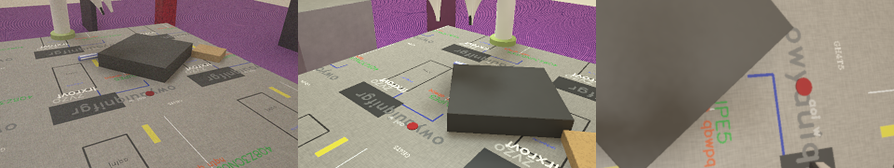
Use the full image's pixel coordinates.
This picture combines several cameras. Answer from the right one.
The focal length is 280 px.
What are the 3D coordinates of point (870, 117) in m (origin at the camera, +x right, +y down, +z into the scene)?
(0.151, 0.040, 0.379)

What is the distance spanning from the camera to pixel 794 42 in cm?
34.6

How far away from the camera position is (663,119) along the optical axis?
9.17 inches

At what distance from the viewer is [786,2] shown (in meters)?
0.35

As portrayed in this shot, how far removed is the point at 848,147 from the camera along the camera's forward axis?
0.36 meters

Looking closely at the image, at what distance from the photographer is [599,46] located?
0.22m

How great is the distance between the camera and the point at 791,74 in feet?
1.11

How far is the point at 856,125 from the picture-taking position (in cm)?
37.0

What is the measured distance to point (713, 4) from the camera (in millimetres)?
262
